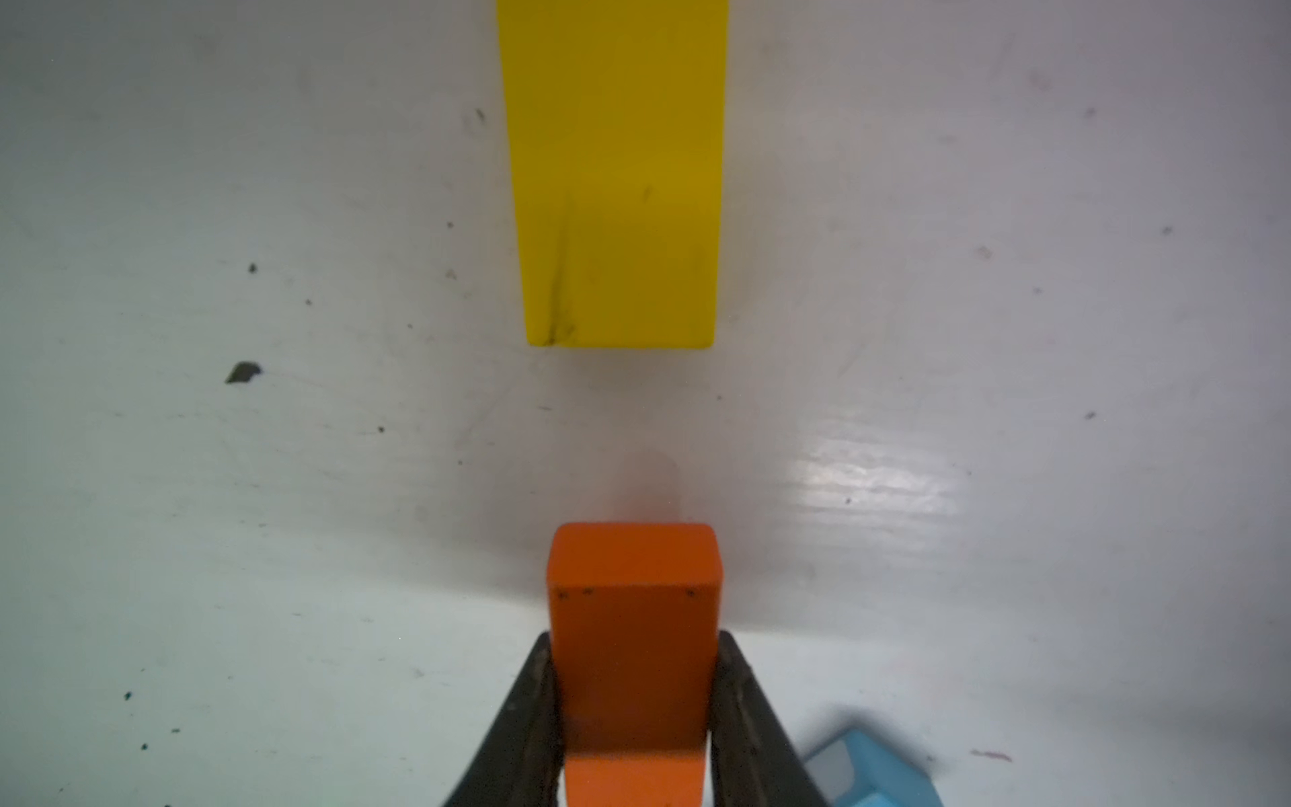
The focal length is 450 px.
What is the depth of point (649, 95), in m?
0.060
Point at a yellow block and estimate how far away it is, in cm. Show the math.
Location: (612, 68)
Edges: (512, 173), (721, 173)
Span in the image = 721 - 512 = 209 px
Actual span: about 3.0 cm
Distance from the camera = focal length * actual span / span in the image = 450 * 3.0 / 209 = 6.5 cm
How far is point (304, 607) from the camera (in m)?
0.117
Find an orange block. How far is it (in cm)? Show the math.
Location: (634, 578)
Edges: (555, 665), (714, 665)
Span in the image = 714 - 555 = 159 px
Actual span: about 2.9 cm
Distance from the camera = focal length * actual span / span in the image = 450 * 2.9 / 159 = 8.2 cm
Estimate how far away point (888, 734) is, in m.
0.110
